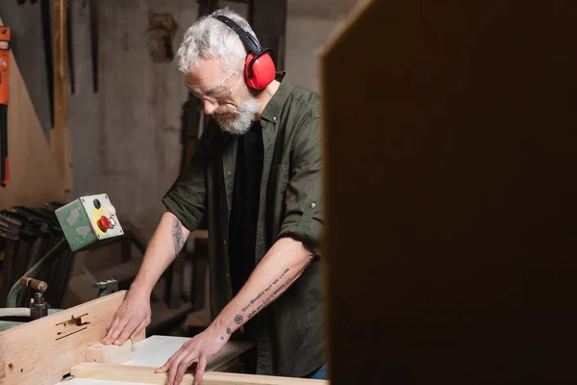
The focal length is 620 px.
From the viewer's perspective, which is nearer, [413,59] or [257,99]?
[413,59]

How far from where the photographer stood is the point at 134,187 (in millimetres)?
4312

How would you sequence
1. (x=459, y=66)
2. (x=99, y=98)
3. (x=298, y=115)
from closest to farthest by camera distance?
(x=459, y=66) → (x=298, y=115) → (x=99, y=98)

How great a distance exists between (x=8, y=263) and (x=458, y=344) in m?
3.03

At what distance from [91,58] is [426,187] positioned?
428 centimetres

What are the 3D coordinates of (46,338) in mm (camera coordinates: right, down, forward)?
(-540, 325, 1383)

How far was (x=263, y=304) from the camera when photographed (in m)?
1.56

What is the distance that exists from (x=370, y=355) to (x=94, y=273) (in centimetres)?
399

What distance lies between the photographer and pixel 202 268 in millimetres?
4176

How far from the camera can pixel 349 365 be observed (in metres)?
0.35

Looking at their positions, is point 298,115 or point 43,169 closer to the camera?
point 298,115

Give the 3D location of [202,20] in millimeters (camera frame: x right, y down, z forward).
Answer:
(-259, -517, 1866)

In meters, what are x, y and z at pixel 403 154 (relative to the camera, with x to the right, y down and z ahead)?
(0.06, -0.02, 0.33)

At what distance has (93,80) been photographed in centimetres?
427

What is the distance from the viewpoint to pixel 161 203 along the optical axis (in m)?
4.29

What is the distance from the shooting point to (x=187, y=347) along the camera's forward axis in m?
1.40

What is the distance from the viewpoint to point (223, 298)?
205 cm

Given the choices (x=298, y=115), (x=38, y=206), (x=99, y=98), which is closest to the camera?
(x=298, y=115)

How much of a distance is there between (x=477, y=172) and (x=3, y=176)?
3374 millimetres

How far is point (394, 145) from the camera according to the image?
0.33m

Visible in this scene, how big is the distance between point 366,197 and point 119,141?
4166 mm

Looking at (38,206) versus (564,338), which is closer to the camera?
(564,338)

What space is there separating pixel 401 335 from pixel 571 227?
0.10 metres
